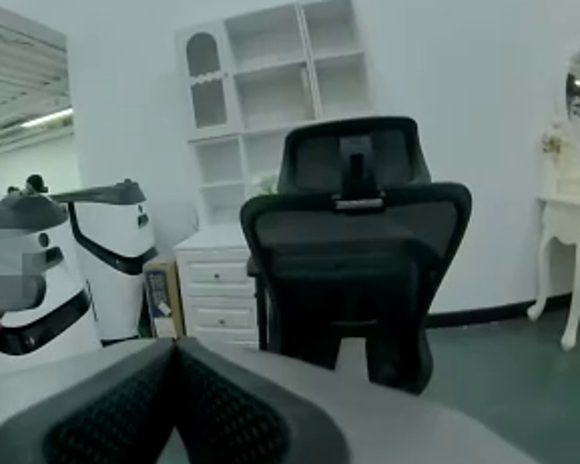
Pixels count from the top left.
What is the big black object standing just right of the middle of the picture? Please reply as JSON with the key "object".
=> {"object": "office chair"}
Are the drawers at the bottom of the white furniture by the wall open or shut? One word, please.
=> Shut
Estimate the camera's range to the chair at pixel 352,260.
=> 74 cm.
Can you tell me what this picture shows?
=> A room with a black office chair seen from behind, a white cabinet with shelves and drawers against the wall, white and black machines on the left, and part of a white table with curved legs on the right.
